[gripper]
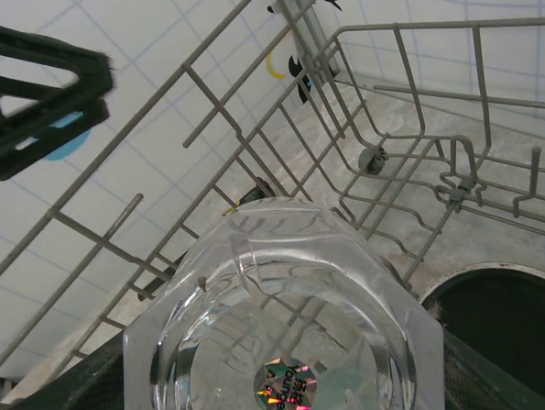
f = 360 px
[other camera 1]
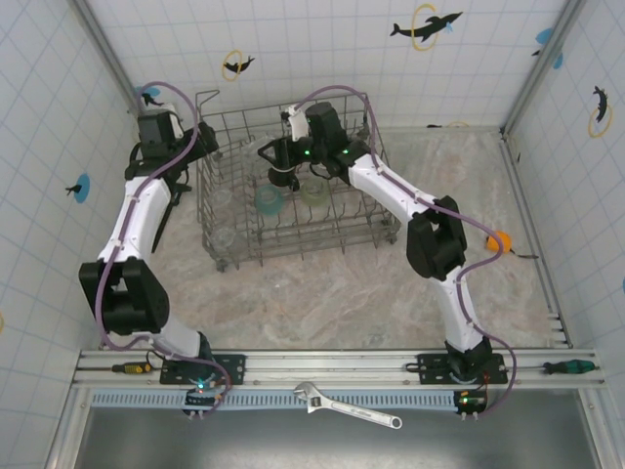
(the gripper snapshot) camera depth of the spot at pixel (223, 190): 54.7 centimetres
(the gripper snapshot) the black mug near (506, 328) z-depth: 14.9 centimetres
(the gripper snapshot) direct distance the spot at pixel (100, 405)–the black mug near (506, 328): 15.6 centimetres
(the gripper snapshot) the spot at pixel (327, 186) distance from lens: 44.7 centimetres
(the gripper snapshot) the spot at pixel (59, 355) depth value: 51.7 centimetres
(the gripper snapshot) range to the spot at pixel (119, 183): 53.5 centimetres
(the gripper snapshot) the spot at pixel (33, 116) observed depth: 14.1 centimetres
